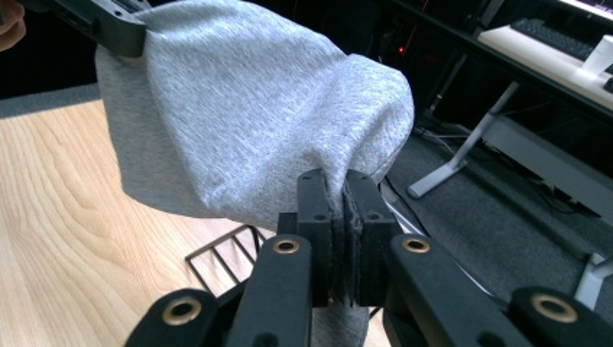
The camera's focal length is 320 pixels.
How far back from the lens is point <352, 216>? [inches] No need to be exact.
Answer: Roughly 3in
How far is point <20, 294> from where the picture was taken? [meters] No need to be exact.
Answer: Roughly 0.31m
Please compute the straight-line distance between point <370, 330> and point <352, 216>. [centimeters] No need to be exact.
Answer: Roughly 34cm
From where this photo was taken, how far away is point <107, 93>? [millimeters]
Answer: Roughly 179mm
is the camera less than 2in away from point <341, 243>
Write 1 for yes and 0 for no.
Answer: 0
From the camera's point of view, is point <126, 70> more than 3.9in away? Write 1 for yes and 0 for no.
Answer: 1
